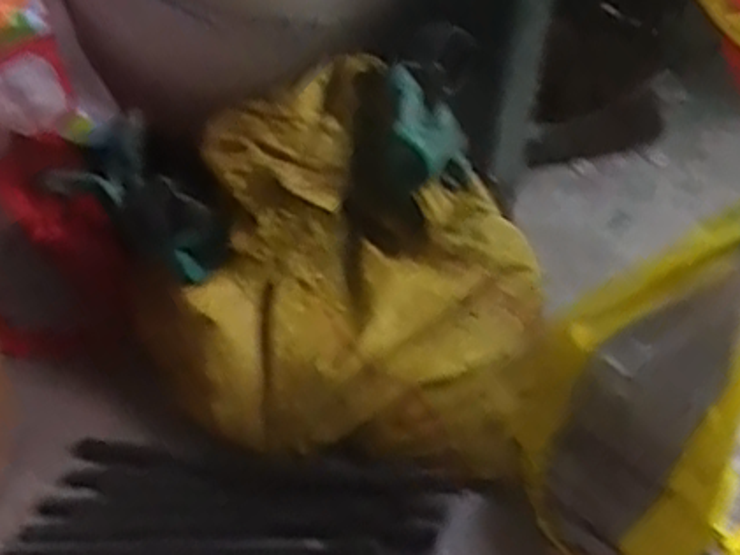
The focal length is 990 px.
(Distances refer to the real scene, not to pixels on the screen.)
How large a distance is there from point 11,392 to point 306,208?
0.242 metres

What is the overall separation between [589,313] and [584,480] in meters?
0.122

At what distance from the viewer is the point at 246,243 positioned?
25.74 inches

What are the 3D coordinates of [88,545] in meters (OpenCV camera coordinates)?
(-0.175, 0.167, 0.614)

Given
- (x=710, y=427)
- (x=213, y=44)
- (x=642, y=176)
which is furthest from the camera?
(x=642, y=176)

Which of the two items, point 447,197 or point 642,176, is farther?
point 642,176

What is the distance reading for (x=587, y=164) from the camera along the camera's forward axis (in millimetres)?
930

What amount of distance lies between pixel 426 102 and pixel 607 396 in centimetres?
24.4

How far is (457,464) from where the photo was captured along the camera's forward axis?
659mm

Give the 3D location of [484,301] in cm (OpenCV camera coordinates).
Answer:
(7.8, 1.6, 68.4)

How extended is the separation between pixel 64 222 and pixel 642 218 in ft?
1.660

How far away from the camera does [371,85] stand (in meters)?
0.688

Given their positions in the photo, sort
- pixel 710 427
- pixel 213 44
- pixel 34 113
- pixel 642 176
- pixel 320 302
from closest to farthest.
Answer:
pixel 710 427, pixel 34 113, pixel 320 302, pixel 213 44, pixel 642 176

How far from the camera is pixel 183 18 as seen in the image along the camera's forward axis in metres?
0.784

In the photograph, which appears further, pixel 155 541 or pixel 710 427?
pixel 155 541

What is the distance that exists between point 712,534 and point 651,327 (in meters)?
0.117

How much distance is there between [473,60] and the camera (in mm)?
683

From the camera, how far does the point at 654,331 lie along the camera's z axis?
0.550 meters

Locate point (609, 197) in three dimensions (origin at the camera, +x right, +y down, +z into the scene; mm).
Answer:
(218, -73, 909)

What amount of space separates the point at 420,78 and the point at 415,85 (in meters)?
0.017

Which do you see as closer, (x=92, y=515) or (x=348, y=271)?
(x=92, y=515)

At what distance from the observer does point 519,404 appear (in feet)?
2.154

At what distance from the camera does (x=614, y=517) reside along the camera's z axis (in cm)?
63.1
